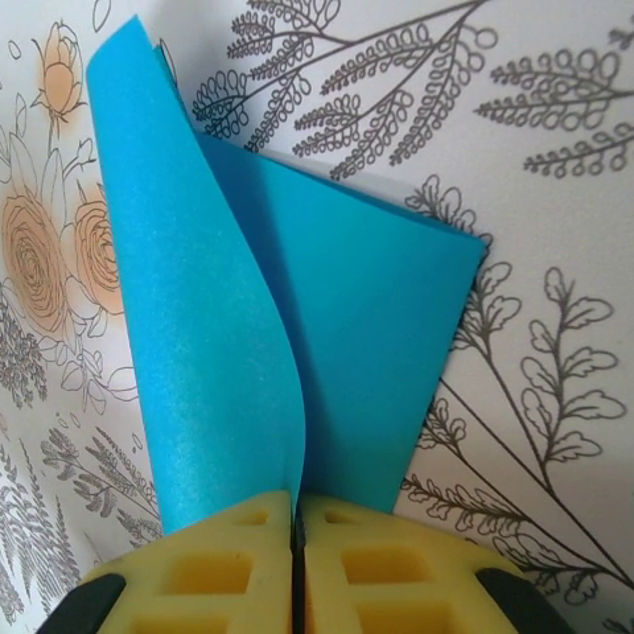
The left/right gap between the gripper fingers and the teal paper at [326, 270] measures 0.3 cm right.
For the arm to point straight at the teal paper at [326, 270], its up/down shift in the gripper's own frame is 4.8 cm up.
From where the picture was taken, the teal paper at [326, 270] is about 7.0 cm away.
